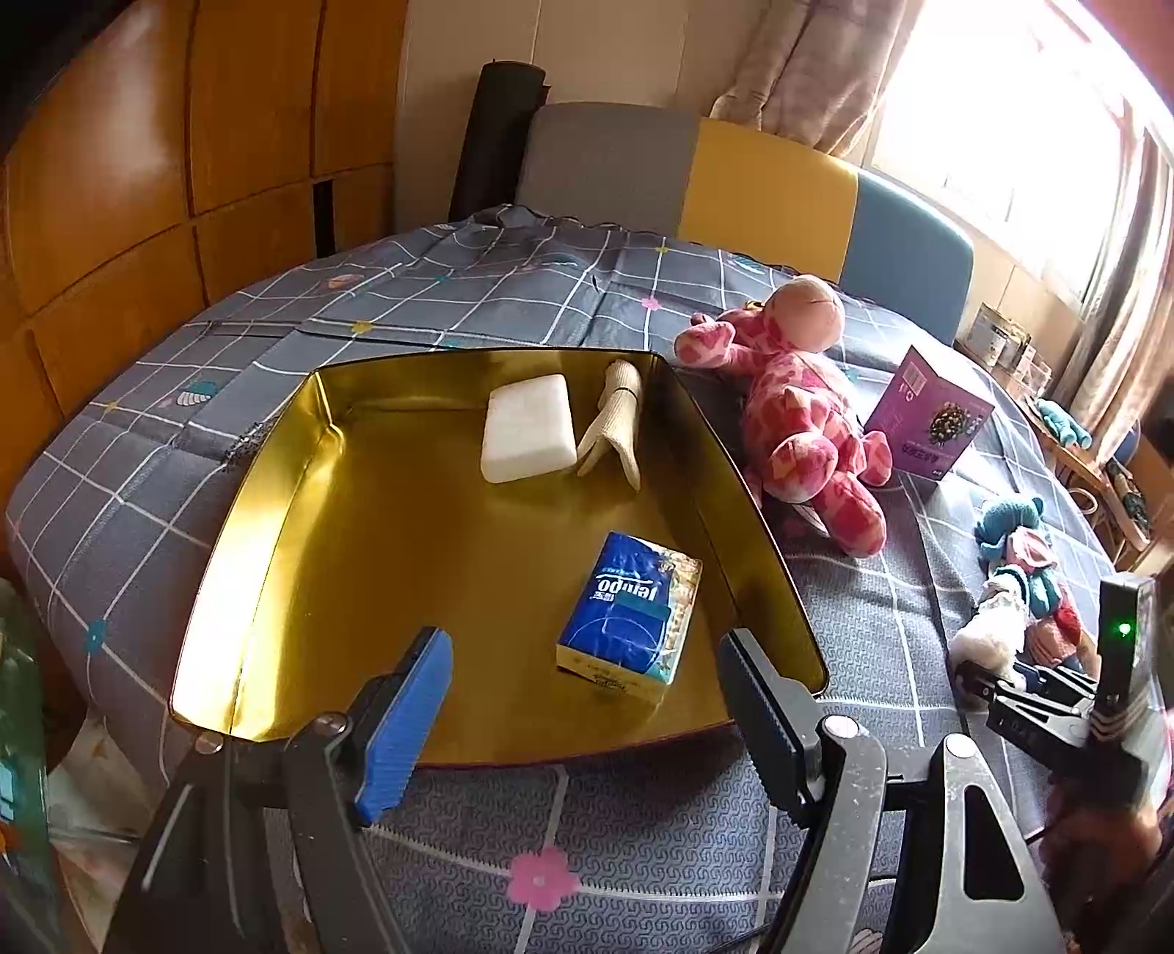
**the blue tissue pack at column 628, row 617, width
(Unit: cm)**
Close to 5.3 cm.

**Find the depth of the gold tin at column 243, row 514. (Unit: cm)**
I'd estimate 19.6 cm.

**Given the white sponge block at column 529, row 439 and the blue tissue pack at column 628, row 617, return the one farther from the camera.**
The white sponge block, it's more distant.

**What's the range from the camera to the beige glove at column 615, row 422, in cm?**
27.5 cm or so.

